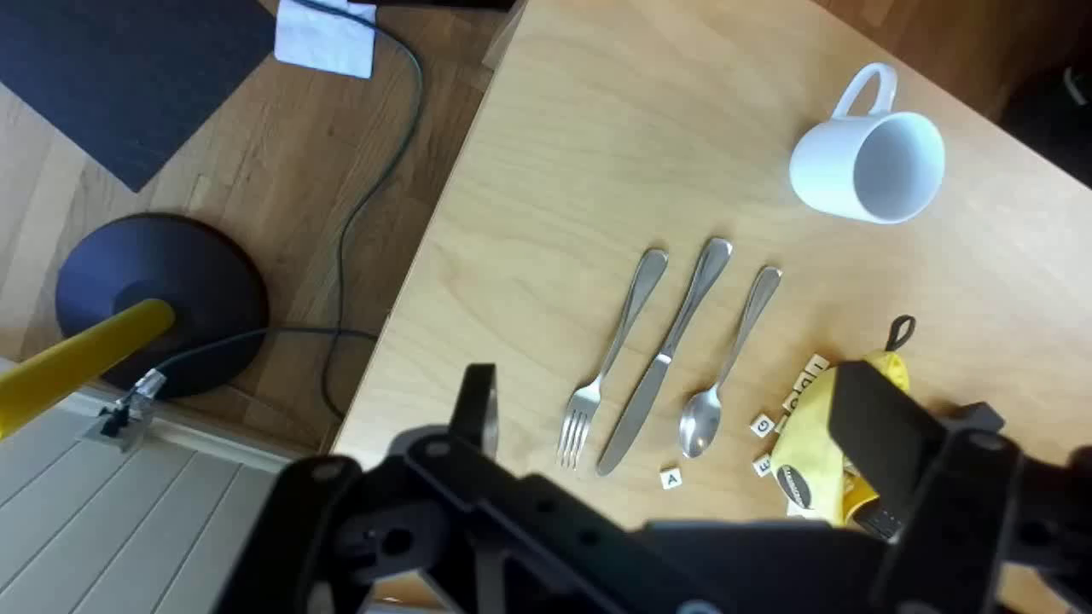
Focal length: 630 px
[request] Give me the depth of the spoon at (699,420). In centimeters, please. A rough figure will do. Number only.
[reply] 59
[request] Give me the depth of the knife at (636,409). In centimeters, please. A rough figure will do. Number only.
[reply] 59
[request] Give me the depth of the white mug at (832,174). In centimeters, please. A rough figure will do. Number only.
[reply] 50
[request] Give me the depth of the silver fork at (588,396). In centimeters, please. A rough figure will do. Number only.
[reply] 57
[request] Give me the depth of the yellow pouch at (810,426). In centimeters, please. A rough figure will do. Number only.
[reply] 60
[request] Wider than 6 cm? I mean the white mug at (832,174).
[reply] Yes.
